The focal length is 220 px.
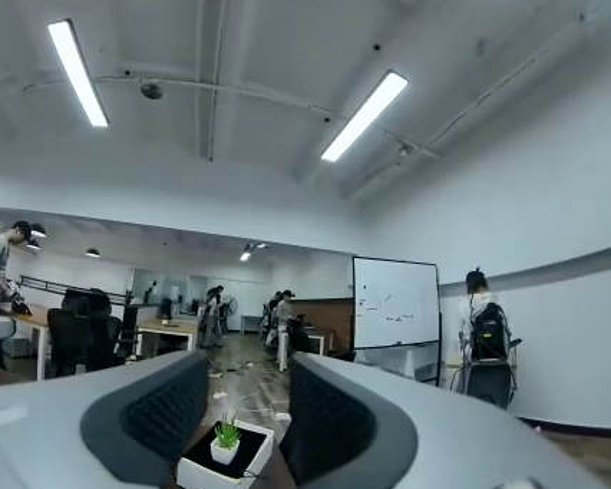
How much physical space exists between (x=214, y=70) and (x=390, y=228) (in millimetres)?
3064

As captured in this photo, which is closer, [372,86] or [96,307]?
[96,307]

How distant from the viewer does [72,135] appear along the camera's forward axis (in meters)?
2.042

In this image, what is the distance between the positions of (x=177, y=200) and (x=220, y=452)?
306.2cm

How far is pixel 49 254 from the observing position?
9.726 feet

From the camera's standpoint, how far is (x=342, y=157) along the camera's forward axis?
10.437 feet

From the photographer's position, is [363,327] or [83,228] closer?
[363,327]

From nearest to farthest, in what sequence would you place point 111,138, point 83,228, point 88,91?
point 88,91 < point 111,138 < point 83,228

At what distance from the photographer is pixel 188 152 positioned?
2.889 metres

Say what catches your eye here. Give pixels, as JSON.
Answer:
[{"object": "small green plant", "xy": [230, 453]}]

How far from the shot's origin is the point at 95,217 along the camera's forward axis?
2.085 metres

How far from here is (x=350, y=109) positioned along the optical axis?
7.517 ft

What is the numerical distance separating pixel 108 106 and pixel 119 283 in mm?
3796

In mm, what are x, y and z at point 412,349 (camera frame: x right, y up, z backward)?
(1185, -1092, -2180)

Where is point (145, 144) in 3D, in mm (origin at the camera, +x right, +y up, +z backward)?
(-2390, 1621, -2600)

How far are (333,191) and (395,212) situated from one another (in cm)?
111.2

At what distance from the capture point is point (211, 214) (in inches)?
112.12

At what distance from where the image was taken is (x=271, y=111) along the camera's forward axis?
7.868ft
